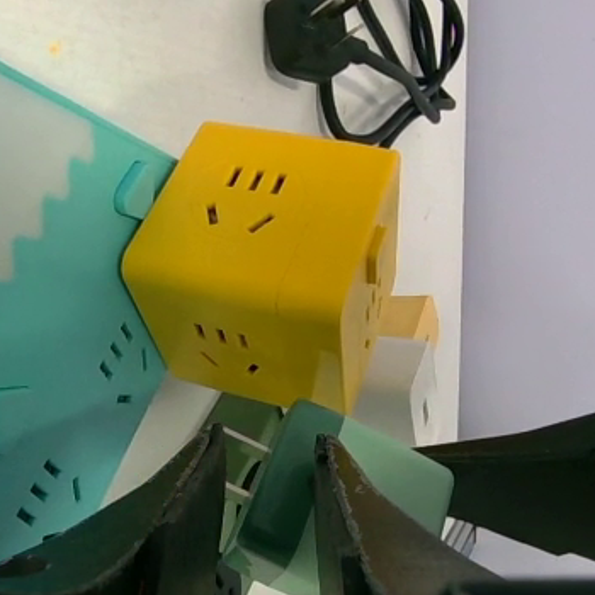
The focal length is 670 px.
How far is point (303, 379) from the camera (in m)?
0.184
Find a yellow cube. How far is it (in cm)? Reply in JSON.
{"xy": [260, 254], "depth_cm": 16.4}
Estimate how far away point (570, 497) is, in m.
0.157
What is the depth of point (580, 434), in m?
0.151
